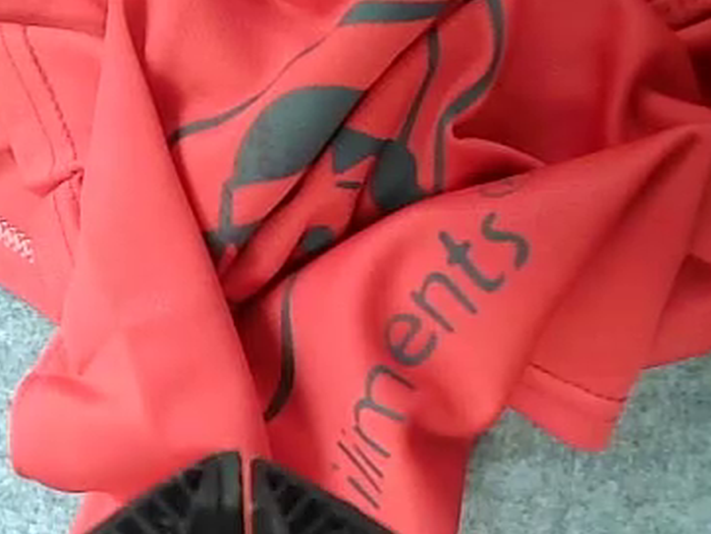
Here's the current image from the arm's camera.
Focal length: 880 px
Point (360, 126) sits 200 millimetres from the camera.
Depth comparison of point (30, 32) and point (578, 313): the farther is point (30, 32).
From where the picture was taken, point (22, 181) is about 232 millimetres away.
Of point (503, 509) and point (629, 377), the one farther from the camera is point (503, 509).
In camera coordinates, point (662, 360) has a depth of 195 millimetres.
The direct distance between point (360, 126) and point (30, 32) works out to 89 millimetres.
